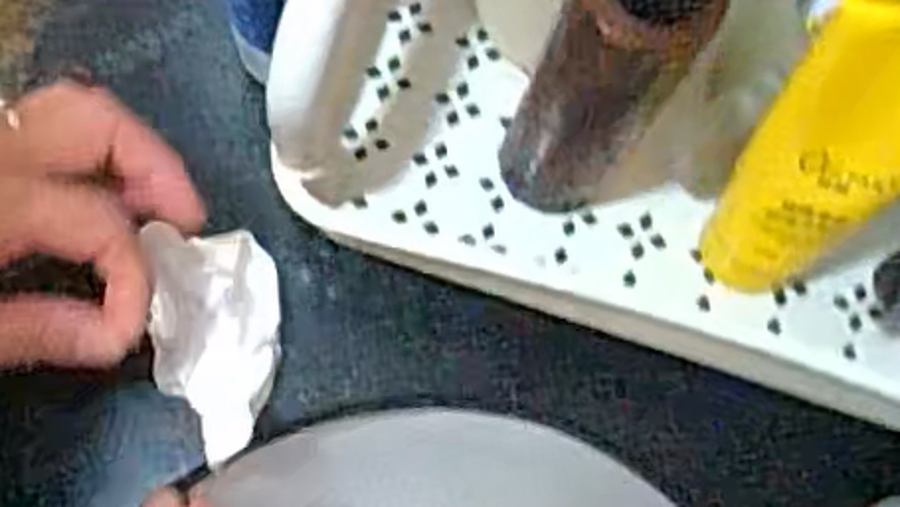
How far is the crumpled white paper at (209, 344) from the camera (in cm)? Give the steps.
Endpoints: (196, 236), (215, 468)
True size ≈ 8.8 cm
Size in pixels = √((215 − 196)² + (468 − 236)²) = 233 px
Focal length ≈ 1120 px
Distance from the camera = focal length × true size ÷ size in pixels = 1120 × 8.8 ÷ 233 = 42.3 cm
